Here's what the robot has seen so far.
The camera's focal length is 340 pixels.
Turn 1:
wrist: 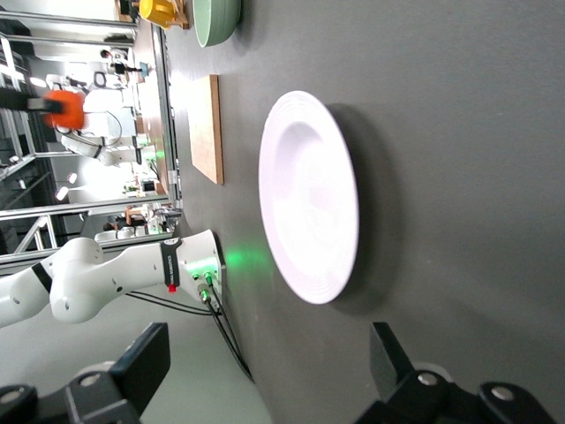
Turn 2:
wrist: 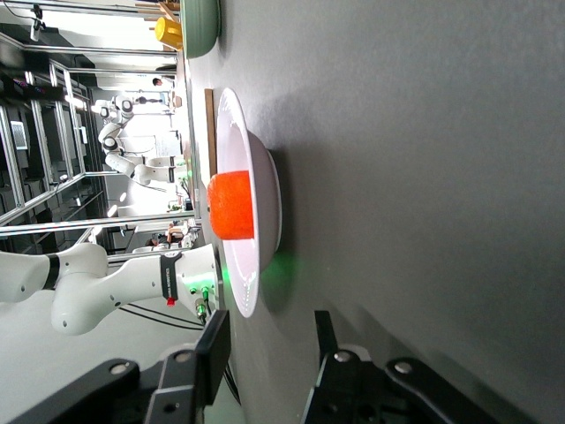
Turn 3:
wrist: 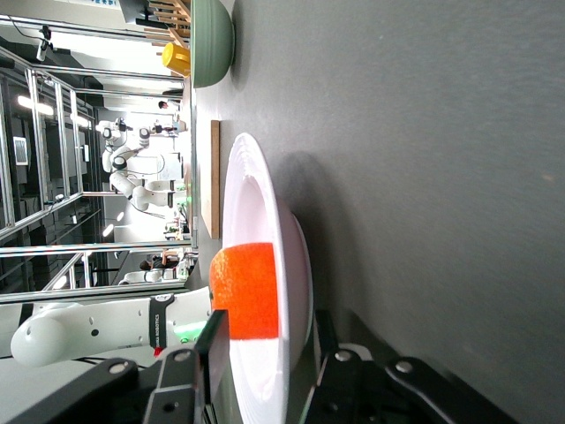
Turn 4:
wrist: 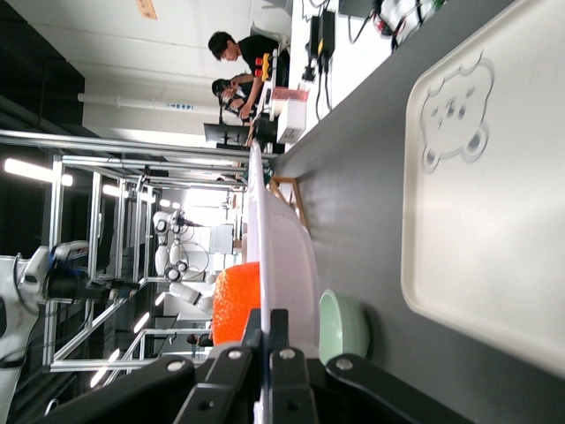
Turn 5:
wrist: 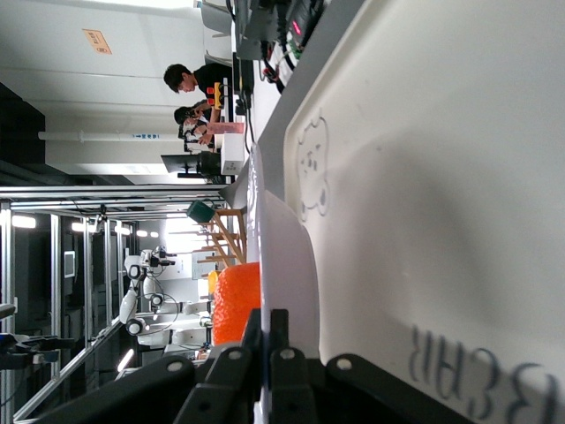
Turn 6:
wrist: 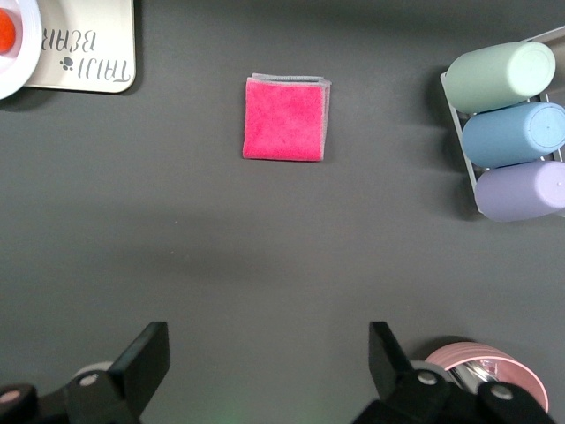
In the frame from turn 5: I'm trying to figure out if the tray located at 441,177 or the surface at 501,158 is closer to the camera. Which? Measured from the camera, the closer of the tray located at 441,177 and the surface at 501,158 is the surface at 501,158.
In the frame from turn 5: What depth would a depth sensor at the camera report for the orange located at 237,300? Along the camera's viewing axis, the orange located at 237,300 is 7.5in out.
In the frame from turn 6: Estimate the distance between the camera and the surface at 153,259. Along the camera's viewing axis, the surface at 153,259 is 22.5in out.
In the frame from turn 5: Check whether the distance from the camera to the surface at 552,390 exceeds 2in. Yep
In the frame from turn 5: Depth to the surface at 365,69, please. Along the camera's viewing axis, the surface at 365,69 is 8.8in out.
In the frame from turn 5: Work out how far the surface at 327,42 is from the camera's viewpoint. The camera is separated from the surface at 327,42 by 11.9in.
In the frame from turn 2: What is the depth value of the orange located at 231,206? From the look of it, the orange located at 231,206 is 11.6in from the camera.
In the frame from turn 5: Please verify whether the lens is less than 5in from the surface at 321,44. Nope
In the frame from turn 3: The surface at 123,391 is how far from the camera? The distance between the lens and the surface at 123,391 is 4.1in.
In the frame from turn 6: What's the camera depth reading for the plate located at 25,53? Measured from the camera, the plate located at 25,53 is 19.3in away.
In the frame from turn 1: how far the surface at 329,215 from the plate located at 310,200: As the crow flies, the surface at 329,215 to the plate located at 310,200 is 1.7in.
